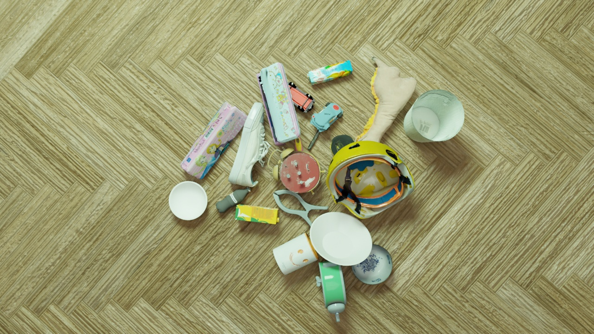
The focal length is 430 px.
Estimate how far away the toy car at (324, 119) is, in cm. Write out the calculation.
Opposite edges: (314, 126), (338, 105)
Real size across the view: about 9.1 cm
Size in the image = sqrt((338 - 314)^2 + (126 - 105)^2) = 32 px
Distance from the camera = focal length * real size / size in the image = 430 * 9.1 / 32 = 122.3 cm
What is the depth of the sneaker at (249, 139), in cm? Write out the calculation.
Opposite edges: (262, 103), (238, 184)
Real size across the view: about 24.1 cm
Size in the image = sqrt((262 - 238)^2 + (184 - 103)^2) = 84 px
Distance from the camera = focal length * real size / size in the image = 430 * 24.1 / 84 = 123.4 cm
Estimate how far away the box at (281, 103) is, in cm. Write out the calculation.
Opposite edges: (268, 66), (289, 141)
Real size across the view: about 21.7 cm
Size in the image = sqrt((289 - 268)^2 + (141 - 66)^2) = 78 px
Distance from the camera = focal length * real size / size in the image = 430 * 21.7 / 78 = 119.6 cm
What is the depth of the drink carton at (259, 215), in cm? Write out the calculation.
Opposite edges: (235, 213), (279, 218)
Real size across the view: about 12.5 cm
Size in the image = sqrt((279 - 235)^2 + (218 - 213)^2) = 44 px
Distance from the camera = focal length * real size / size in the image = 430 * 12.5 / 44 = 122.2 cm
